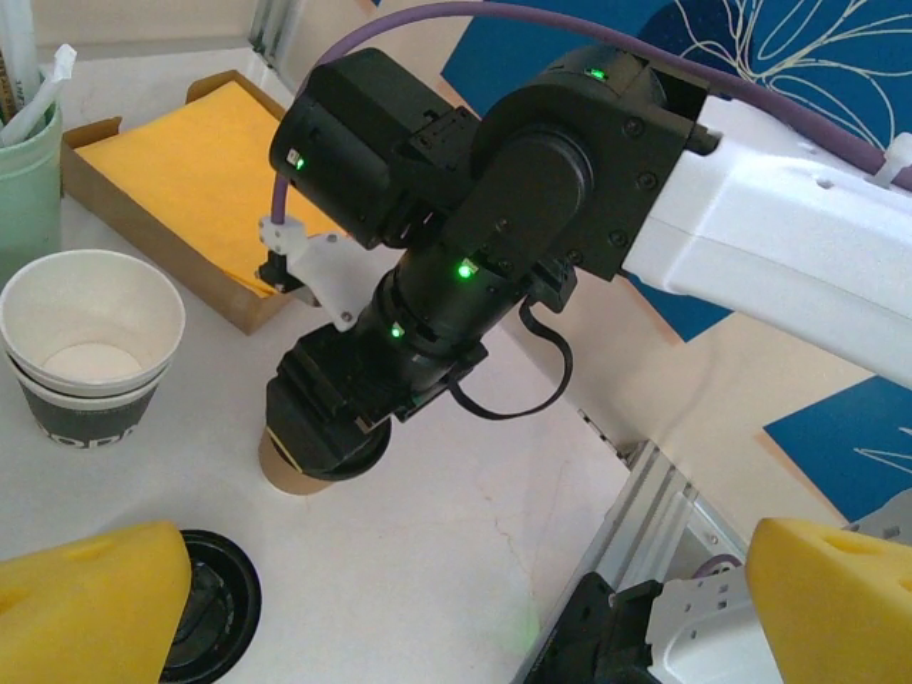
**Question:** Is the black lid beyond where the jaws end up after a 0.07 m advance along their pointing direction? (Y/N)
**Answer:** Y

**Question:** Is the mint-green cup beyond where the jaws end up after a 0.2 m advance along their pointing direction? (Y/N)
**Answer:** Y

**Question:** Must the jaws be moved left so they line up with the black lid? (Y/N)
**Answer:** Y

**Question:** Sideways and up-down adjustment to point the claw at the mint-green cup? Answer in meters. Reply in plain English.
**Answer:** Along its own axes, the gripper should go toward the mint-green cup by 0.252 m to the left and 0.025 m up.

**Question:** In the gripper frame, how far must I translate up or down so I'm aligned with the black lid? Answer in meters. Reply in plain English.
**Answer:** Relative to where the jaws point in the wrist view, the black lid is 0.235 m down.

